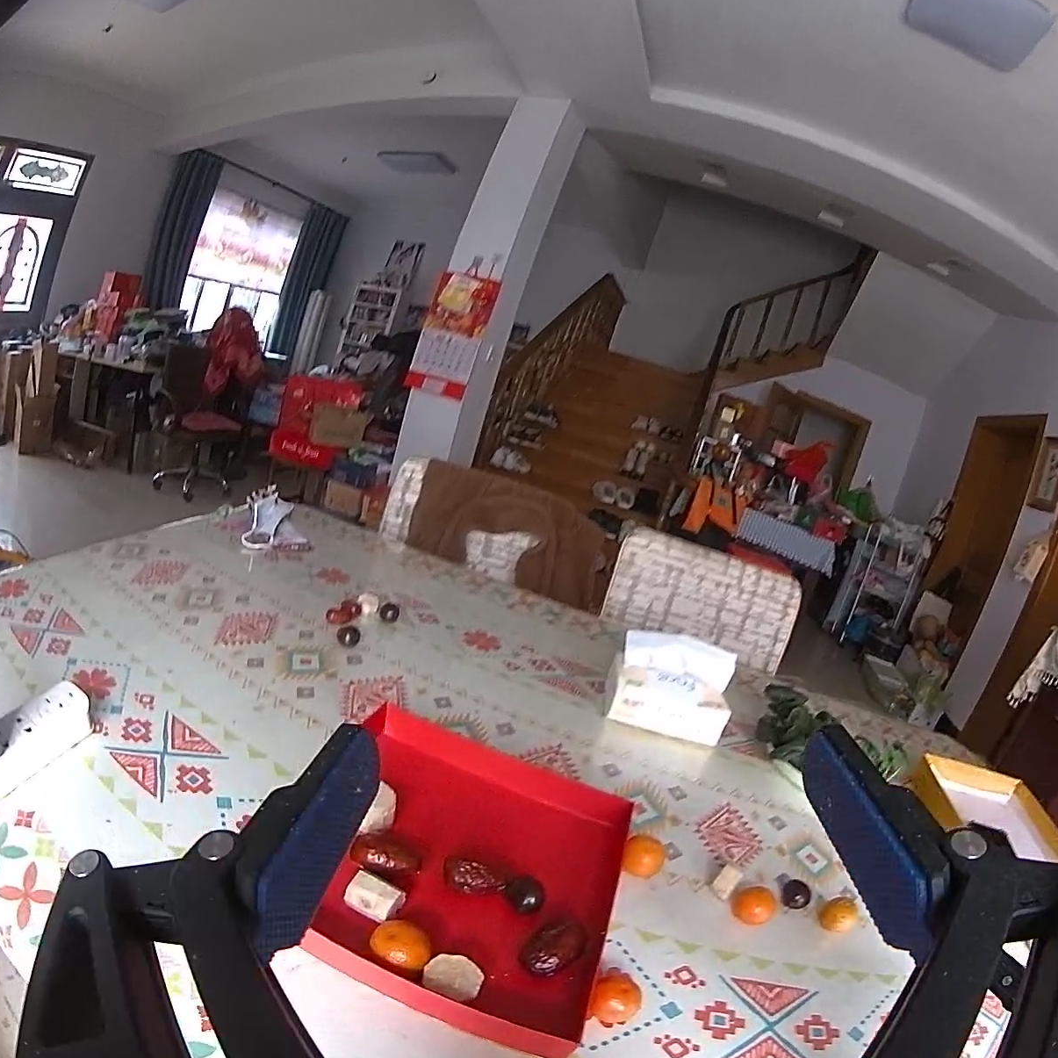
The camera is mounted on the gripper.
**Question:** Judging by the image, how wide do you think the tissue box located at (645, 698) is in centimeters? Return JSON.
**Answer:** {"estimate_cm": 7.0}

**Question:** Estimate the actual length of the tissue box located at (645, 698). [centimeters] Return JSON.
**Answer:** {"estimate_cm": 14.9}

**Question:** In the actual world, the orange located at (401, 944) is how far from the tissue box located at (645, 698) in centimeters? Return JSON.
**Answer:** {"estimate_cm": 39.9}

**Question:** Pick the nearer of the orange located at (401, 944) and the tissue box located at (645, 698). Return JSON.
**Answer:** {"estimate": "orange"}

